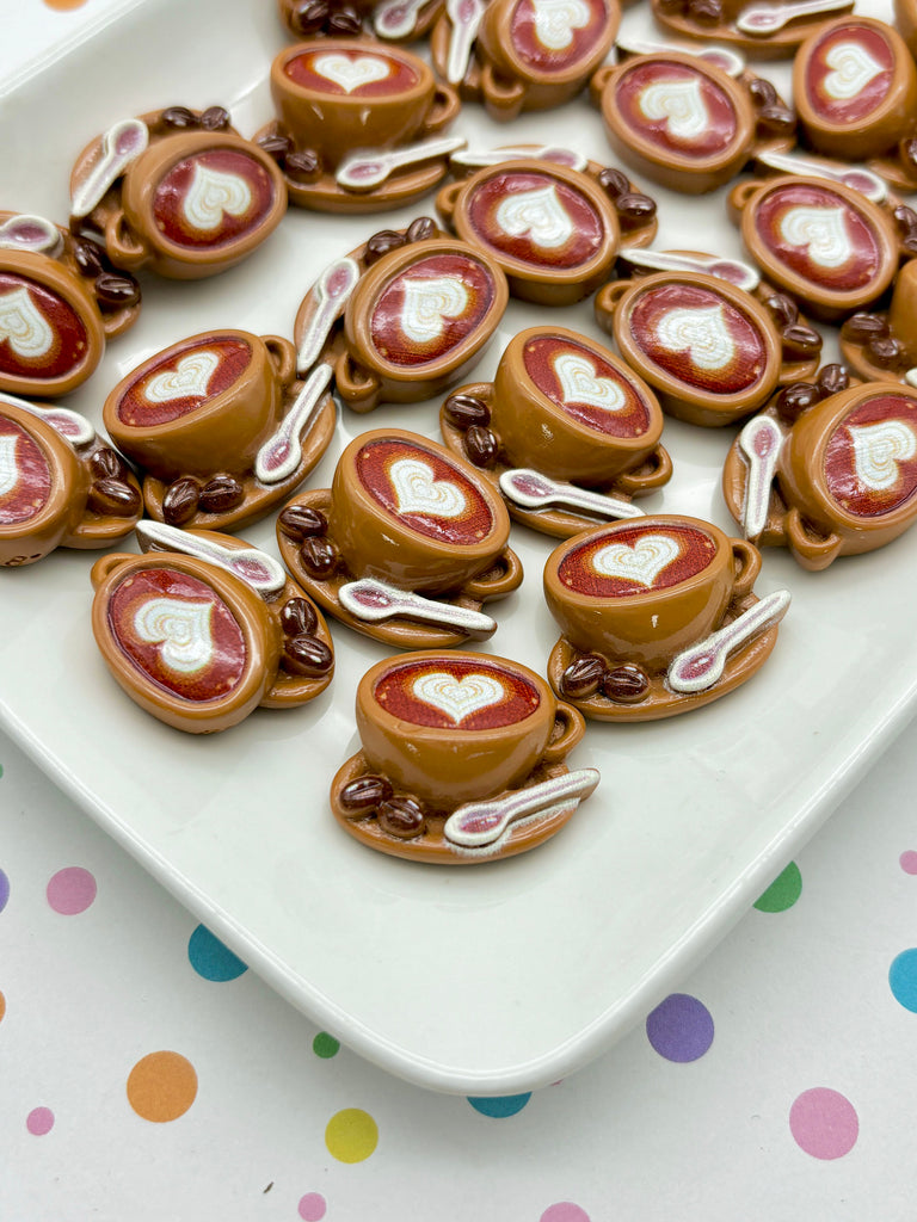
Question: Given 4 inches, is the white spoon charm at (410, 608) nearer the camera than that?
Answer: No.

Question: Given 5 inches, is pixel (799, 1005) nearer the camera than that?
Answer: No.

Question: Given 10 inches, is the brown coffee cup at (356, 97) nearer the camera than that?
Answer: Yes.

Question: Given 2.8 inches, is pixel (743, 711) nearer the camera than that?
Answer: No.

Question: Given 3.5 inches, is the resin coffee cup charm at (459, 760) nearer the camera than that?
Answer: No.

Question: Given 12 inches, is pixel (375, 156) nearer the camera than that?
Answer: Yes.

